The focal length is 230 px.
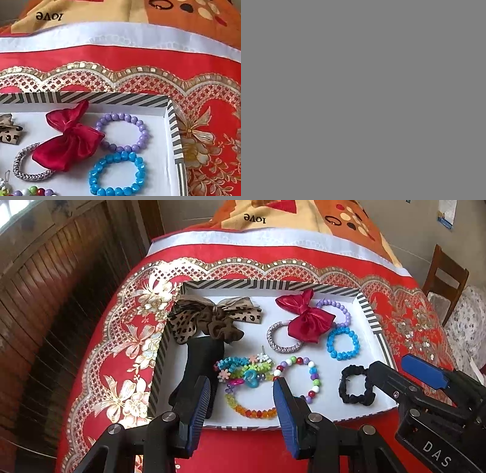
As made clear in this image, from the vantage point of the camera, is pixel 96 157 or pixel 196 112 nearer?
pixel 96 157

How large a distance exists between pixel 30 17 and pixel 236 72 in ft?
1.258

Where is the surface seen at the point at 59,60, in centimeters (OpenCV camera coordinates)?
(-9.4, -6.3, 36.0)

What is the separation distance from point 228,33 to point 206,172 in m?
0.284

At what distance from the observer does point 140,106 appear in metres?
0.308

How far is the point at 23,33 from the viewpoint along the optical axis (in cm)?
40.0

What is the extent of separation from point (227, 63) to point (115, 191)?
0.279 m

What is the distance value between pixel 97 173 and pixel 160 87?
0.530 feet

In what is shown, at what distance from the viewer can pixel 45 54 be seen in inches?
14.67

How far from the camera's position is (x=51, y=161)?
229mm

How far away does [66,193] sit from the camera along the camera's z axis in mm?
222

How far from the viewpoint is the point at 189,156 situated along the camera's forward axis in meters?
0.270

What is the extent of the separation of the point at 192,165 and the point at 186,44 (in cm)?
19.9

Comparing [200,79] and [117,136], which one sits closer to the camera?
[117,136]

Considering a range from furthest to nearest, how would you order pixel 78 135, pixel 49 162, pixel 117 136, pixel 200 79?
pixel 200 79, pixel 117 136, pixel 78 135, pixel 49 162

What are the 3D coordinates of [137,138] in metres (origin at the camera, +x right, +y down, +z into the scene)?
(0.022, 0.049, 0.284)

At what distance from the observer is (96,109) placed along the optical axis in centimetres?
31.2

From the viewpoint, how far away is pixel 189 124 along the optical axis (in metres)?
0.311

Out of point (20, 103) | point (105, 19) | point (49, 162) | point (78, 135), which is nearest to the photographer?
point (49, 162)

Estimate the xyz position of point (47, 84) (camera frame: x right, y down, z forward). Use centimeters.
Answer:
(-10.7, -2.2, 33.3)

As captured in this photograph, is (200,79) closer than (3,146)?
No

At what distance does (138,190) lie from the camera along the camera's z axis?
0.228 meters

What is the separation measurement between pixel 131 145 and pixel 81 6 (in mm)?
289
